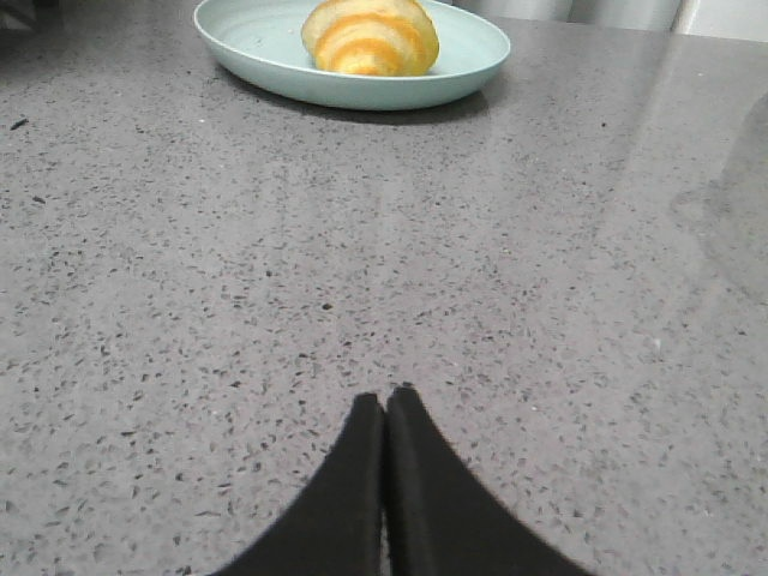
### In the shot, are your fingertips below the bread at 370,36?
yes

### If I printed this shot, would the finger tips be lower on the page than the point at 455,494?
no

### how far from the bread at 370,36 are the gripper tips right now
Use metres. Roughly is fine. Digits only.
0.27

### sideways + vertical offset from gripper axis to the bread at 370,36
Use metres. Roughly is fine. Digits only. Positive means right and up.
(-0.01, 0.08)

